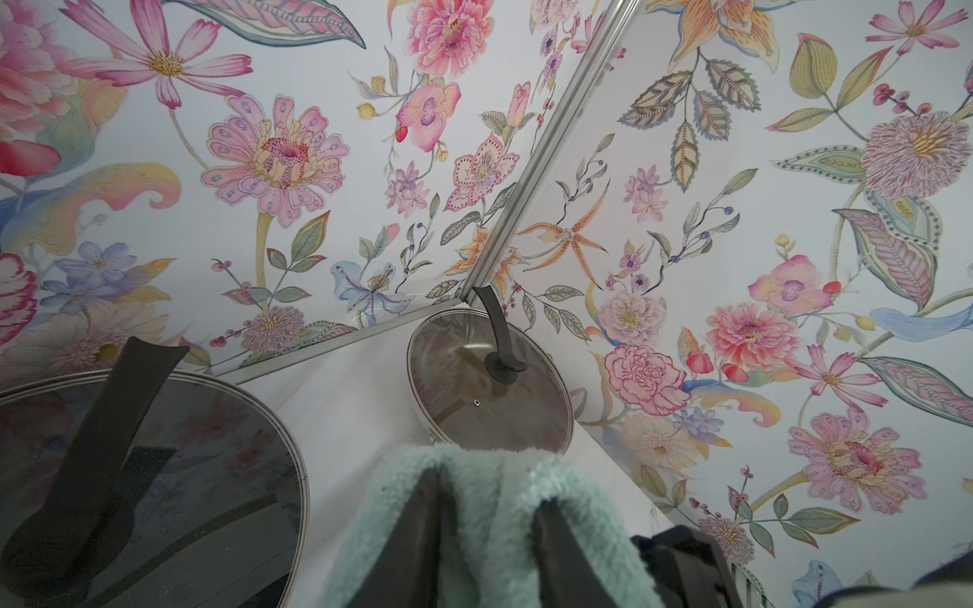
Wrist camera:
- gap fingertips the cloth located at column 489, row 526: 10 millimeters
